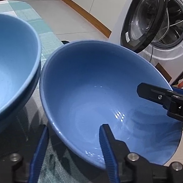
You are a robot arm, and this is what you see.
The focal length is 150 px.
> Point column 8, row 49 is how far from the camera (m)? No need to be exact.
Around 0.17m
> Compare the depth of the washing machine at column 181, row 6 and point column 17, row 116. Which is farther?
The washing machine at column 181, row 6
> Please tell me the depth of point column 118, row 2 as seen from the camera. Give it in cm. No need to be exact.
Around 106cm
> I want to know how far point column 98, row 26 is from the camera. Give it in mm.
Around 1343mm
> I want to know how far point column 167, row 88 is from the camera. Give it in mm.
Around 191mm
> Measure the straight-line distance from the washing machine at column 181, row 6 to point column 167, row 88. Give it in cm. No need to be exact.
Around 79cm
